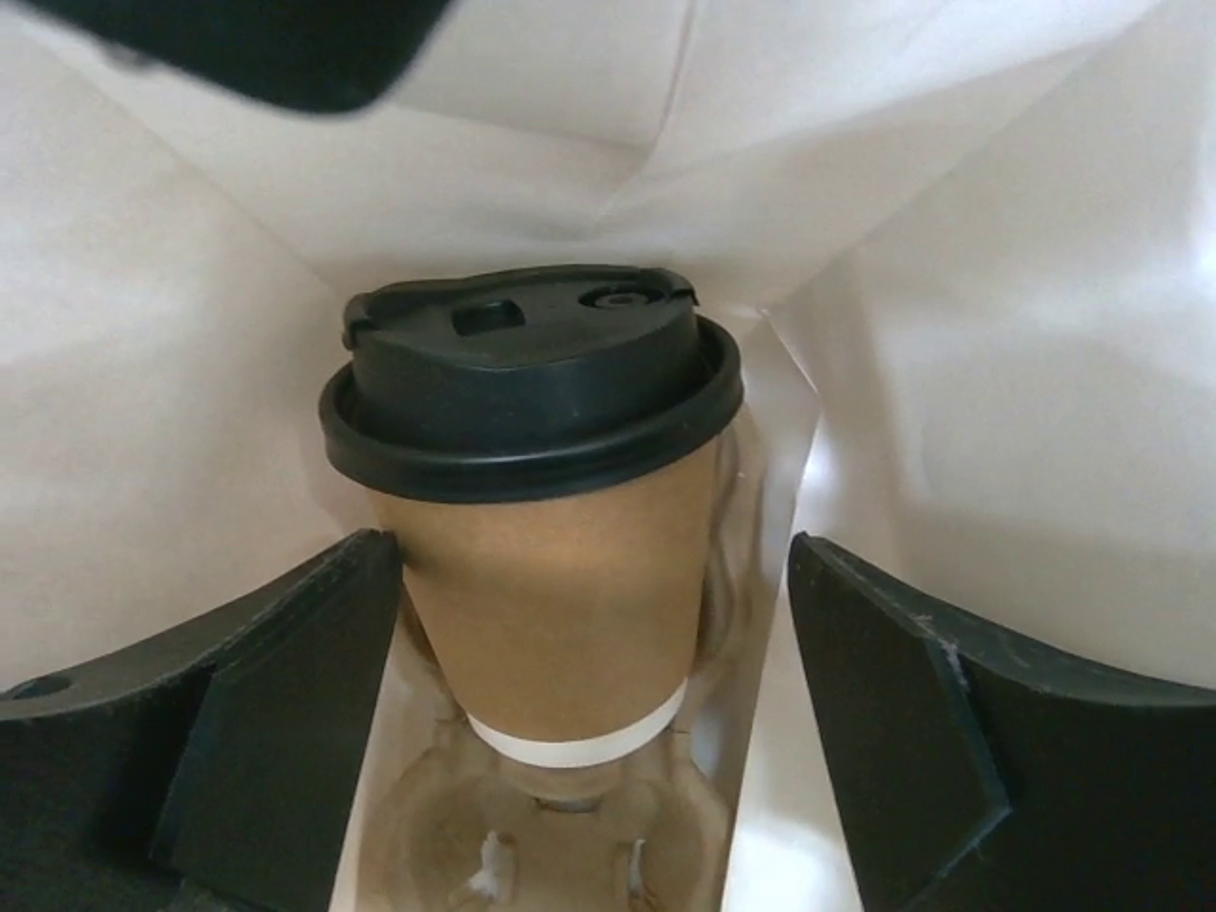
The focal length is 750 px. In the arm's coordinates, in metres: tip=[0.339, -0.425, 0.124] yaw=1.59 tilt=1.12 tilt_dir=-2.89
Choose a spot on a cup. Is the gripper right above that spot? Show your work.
Cup: pixel (529, 418)
Going straight down, the gripper lands at: (592, 551)
Offset right in the picture ≈ 0.009 m, after correcting for the viewing angle (in raw pixels, the point is left of the landing spot)
Offset up in the picture ≈ 0.017 m
Picture right, in the arm's axes = (cos(yaw), sin(yaw)) = (cos(1.59), sin(1.59)) = (-0.019, 1.000)
Picture up, in the arm's axes = (-sin(yaw), cos(yaw)) = (-1.000, -0.019)
Move = offset right × picture right + offset up × picture up = 0.009 × (-0.019, 1.000) + 0.017 × (-1.000, -0.019) = (-0.017, 0.009) m
New position = tip + move = (0.339, -0.425) + (-0.017, 0.009) = (0.322, -0.416) m
Distance to move = √((-0.017)² + 0.009²) = 0.019 m
Lined up (within 0.02 m)? 0.019 < 0.02, so yes
